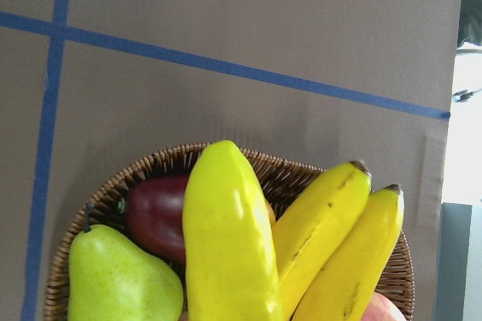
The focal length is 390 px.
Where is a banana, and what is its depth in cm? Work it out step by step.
Location: (331, 308)
Endpoints: (324, 265), (372, 289)
Size in pixels = sqrt((372 - 324)^2 + (289 - 265)^2) = 54 px
True size ≈ 3.5 cm
Depth = focal length * true size / size in pixels = 390 * 3.5 / 54 = 25.3 cm
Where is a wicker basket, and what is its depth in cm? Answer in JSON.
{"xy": [283, 178], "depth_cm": 32.4}
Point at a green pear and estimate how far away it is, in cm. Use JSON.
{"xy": [126, 297], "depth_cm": 23.9}
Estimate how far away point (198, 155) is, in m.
0.29
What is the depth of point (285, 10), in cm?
35.5
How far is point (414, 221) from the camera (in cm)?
41.8
